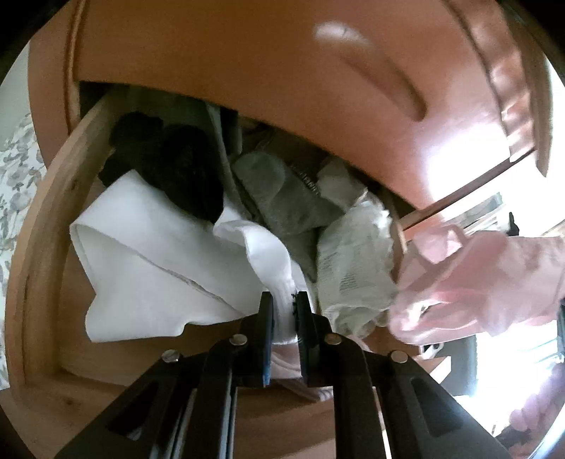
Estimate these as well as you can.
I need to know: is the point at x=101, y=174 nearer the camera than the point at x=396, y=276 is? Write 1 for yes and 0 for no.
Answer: 1
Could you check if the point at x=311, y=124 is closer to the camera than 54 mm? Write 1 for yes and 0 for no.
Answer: 0
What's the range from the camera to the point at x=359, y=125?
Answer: Approximately 131 mm.
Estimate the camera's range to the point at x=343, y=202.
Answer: I'd estimate 235 mm.
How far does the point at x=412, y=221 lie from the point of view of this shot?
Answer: Roughly 255 mm.
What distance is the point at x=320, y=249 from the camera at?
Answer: 216 mm or so.
